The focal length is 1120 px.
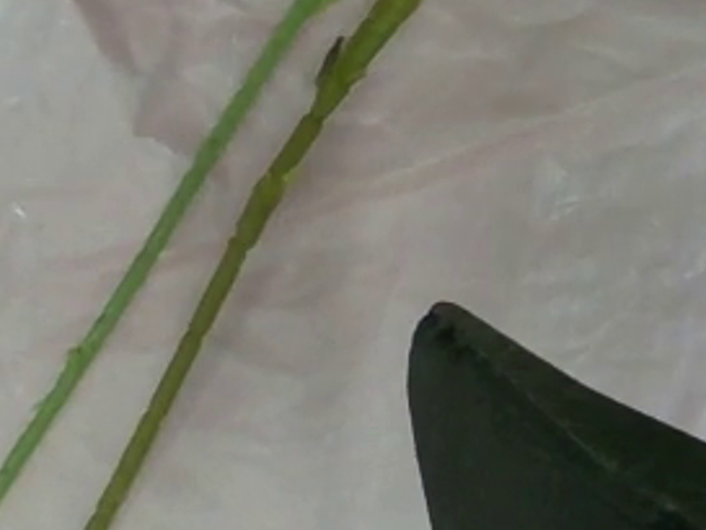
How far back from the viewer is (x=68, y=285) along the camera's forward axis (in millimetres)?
309

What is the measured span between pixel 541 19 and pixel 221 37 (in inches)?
3.34

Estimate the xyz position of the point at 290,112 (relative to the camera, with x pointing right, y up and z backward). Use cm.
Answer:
(-1.8, 4.2, -30.5)

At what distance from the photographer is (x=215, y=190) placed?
30.6 centimetres

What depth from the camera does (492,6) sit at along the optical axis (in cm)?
30.0

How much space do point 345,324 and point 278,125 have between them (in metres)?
0.06

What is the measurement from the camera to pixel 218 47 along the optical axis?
1.000ft

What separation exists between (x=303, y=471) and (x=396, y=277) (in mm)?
58

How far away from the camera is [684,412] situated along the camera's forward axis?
0.30 meters

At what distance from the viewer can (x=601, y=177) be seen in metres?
0.30

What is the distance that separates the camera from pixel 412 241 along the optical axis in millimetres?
302

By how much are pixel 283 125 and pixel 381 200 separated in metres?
0.03

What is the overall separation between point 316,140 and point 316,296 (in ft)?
0.14

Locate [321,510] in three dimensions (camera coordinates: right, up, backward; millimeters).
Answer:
(-10, -65, -306)

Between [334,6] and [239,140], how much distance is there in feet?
0.15

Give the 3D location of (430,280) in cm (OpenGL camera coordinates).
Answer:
(1.9, -0.4, -30.2)

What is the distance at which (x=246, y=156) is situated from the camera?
0.30m

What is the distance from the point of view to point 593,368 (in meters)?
0.30
